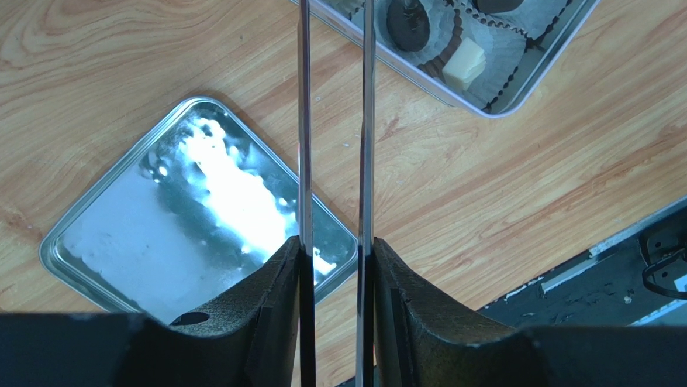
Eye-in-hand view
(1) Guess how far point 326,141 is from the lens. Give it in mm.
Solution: About 287 mm.
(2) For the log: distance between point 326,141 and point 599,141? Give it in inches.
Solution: ~9.2 in
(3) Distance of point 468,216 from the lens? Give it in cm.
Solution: Approximately 32.9 cm.
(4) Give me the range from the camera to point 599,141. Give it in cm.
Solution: 32.3 cm or so.
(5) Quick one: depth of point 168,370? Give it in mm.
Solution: I'd say 36 mm.
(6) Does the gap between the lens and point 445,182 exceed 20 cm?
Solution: Yes
